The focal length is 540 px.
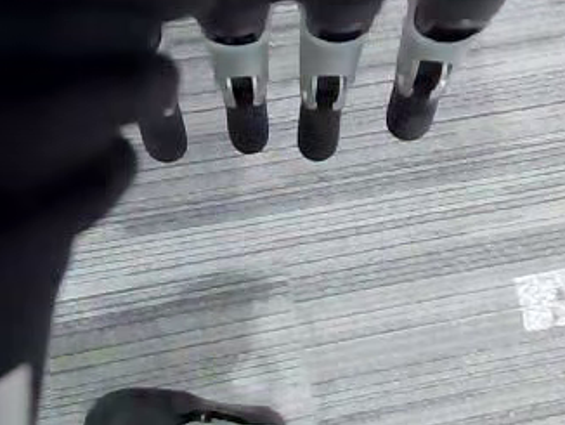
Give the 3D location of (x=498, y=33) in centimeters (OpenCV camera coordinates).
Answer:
(24.3, -20.3, 62.8)

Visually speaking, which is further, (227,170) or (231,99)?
(227,170)

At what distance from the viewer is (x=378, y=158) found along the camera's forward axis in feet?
1.918

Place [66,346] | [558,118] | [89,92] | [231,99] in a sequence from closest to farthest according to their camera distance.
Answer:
[89,92], [231,99], [66,346], [558,118]

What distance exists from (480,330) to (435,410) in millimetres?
88

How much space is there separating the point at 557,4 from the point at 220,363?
54.4 centimetres

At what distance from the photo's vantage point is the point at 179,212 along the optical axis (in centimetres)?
55.7

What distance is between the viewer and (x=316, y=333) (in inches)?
21.16

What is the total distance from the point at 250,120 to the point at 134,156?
10.6 centimetres

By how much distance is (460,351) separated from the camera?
542 mm

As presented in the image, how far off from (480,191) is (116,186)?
0.571 meters

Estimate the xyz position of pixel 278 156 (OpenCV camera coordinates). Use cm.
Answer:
(-0.5, -5.9, 57.9)

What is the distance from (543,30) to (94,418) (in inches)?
24.60

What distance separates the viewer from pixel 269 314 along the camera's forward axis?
53.8 centimetres

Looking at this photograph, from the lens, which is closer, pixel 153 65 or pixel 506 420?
pixel 153 65

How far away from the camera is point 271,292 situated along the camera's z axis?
0.543 metres

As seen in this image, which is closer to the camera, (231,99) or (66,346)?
(231,99)

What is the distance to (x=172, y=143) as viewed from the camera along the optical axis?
0.675 feet

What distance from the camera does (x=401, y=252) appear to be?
0.561 metres

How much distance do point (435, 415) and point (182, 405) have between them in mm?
233

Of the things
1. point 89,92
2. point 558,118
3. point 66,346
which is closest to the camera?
point 89,92

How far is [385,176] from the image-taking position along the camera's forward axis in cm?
58.1

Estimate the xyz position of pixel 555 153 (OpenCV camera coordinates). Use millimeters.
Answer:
(288, -64, 601)
